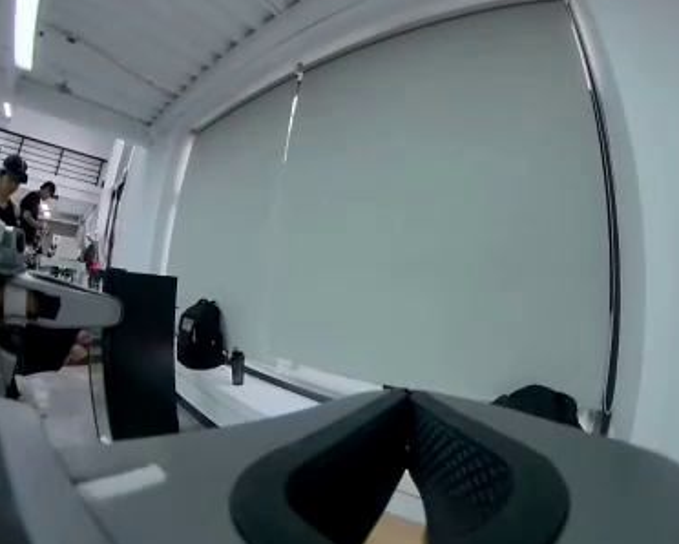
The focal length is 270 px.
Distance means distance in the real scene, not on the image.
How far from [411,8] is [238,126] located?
165.2cm

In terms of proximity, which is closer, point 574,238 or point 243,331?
point 574,238

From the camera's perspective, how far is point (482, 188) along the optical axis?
3.136ft

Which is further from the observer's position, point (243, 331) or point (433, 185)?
point (243, 331)

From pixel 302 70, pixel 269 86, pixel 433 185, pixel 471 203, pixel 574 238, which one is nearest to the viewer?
pixel 574 238

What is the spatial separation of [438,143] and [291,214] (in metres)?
0.922

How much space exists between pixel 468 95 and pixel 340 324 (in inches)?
48.64

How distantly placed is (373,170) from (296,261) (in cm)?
64.9

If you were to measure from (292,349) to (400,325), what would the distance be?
681 mm

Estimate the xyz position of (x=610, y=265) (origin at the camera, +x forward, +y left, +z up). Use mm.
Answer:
(657, -920, 13)

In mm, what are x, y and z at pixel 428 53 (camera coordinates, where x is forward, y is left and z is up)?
(1146, -404, 1148)

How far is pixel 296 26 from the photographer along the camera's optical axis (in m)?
1.505

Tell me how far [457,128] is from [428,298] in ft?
2.490

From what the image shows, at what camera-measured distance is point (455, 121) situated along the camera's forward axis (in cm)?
103.9

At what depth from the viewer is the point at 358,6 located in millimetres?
1219

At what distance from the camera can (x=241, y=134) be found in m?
2.135

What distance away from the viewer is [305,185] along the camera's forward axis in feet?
5.154

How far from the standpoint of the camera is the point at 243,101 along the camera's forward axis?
7.185 ft

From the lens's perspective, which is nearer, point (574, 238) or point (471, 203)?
point (574, 238)

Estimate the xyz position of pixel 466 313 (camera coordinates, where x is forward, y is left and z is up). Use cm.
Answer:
(97.3, -48.1, -16.4)

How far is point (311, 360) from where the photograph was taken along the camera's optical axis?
145.1 cm

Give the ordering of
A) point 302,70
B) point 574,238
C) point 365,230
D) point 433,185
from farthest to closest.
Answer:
point 302,70, point 365,230, point 433,185, point 574,238

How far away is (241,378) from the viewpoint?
5.679ft
